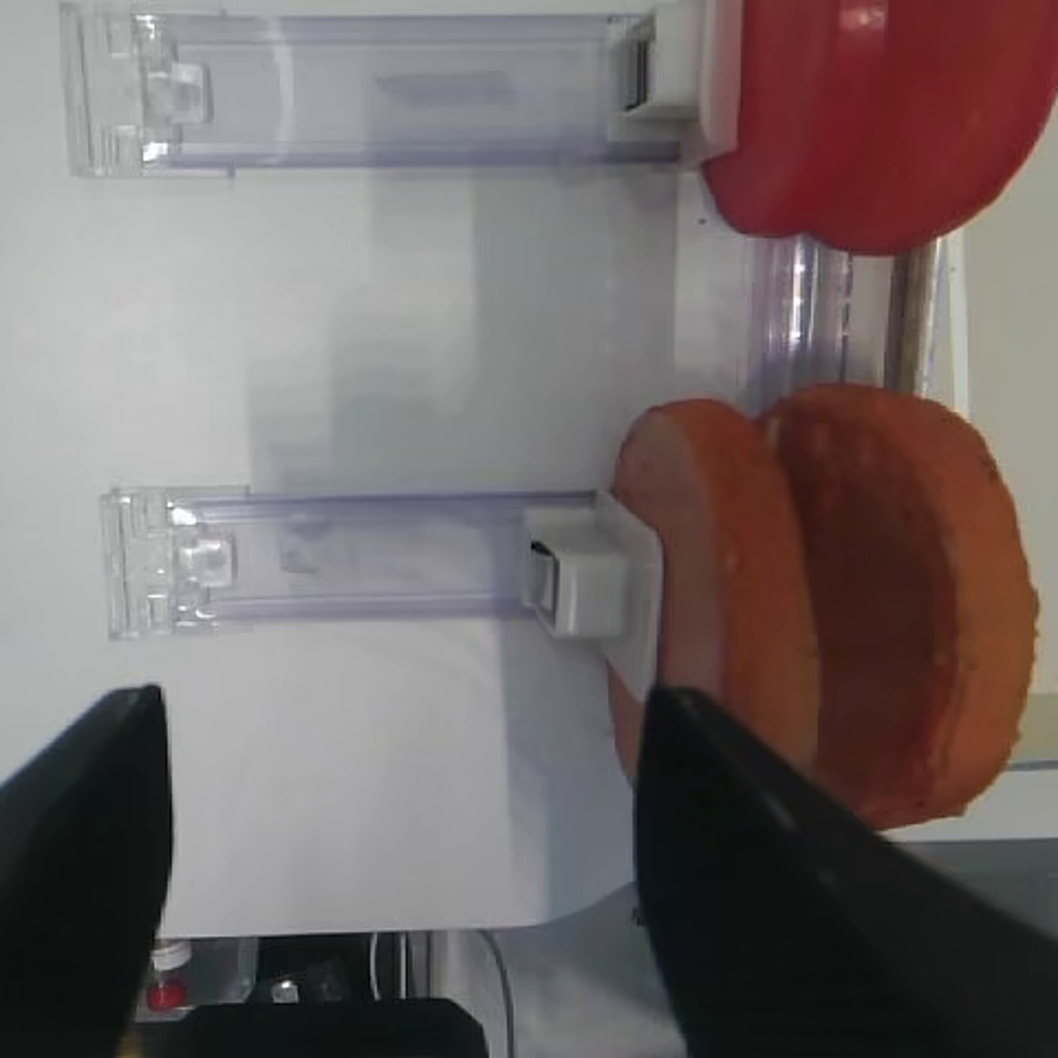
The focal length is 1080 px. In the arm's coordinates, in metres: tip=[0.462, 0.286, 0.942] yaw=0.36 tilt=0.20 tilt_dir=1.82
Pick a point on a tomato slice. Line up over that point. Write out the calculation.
Tomato slice: pixel (975, 67)
Where the gripper would land: (380, 479)
Offset right in the picture ≈ 0.104 m
Offset up in the picture ≈ 0.086 m
Picture right, in the arm's axes = (cos(yaw), sin(yaw)) = (cos(0.36), sin(0.36)) = (0.936, 0.352)
Picture up, in the arm's axes = (-sin(yaw), cos(yaw)) = (-0.352, 0.936)
Move = offset right · picture right + offset up · picture up = 0.104 · (0.936, 0.352) + 0.086 · (-0.352, 0.936) = (0.067, 0.117) m
New position = tip + move = (0.462, 0.286) + (0.067, 0.117) = (0.529, 0.403) m
Distance to move = √(0.067² + 0.117²) = 0.135 m
Lined up to begin with (within 0.02 m)? 0.135 ≥ 0.02, so no
